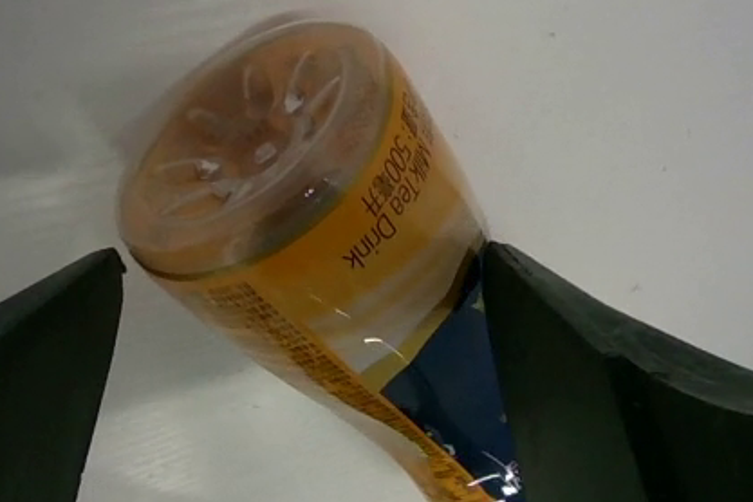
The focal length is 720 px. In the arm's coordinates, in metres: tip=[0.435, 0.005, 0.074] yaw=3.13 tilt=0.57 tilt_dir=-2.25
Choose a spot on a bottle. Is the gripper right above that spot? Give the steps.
Bottle: at (297, 203)
Spot straight below the gripper: (301, 259)
Offset right in the image ≈ -0.006 m
Offset up in the image ≈ 0.023 m
Image right, in the arm's axes = (cos(yaw), sin(yaw)) = (cos(3.13), sin(3.13)) = (-1.000, 0.012)
Image up, in the arm's axes = (-sin(yaw), cos(yaw)) = (-0.012, -1.000)
Move = offset right * image right + offset up * image up = -0.006 * (-1.000, 0.012) + 0.023 * (-0.012, -1.000) = (0.006, -0.023) m
Target = tip + move = (0.435, 0.005) + (0.006, -0.023) = (0.441, -0.018) m
Distance to move = sqrt(0.006^2 + (-0.023)^2) = 0.024 m
Lined up (within 0.02 m)? 0.024 >= 0.02, so no
